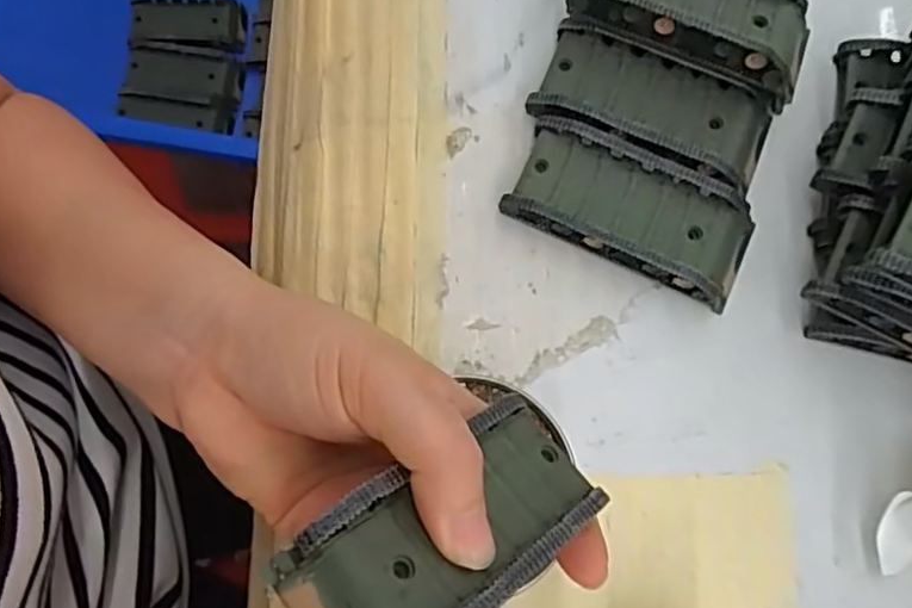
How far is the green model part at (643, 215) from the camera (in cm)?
29.0
